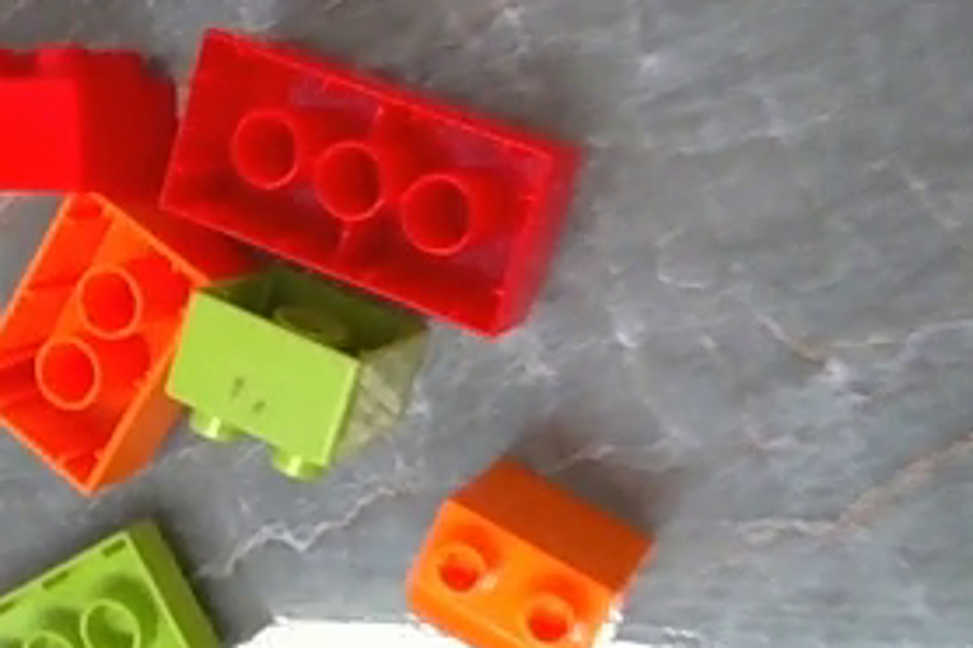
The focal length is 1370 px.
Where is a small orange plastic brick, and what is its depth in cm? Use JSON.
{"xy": [523, 576], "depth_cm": 21.6}
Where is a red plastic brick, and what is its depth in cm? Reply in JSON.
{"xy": [421, 201], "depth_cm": 22.1}
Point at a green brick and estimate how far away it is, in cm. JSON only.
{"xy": [110, 632], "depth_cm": 26.5}
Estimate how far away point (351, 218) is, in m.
0.22
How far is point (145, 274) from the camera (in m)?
0.24
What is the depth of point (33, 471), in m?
0.28
